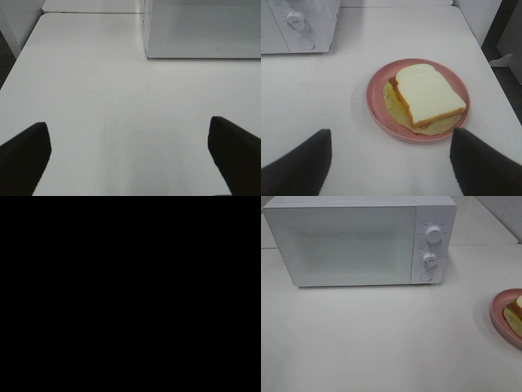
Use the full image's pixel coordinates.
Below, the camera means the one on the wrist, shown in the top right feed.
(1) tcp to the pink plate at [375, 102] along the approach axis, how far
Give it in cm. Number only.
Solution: 28.7
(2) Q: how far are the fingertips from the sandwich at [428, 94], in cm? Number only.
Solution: 27.4
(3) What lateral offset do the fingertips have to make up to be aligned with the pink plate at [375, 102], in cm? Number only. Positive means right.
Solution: -2.7
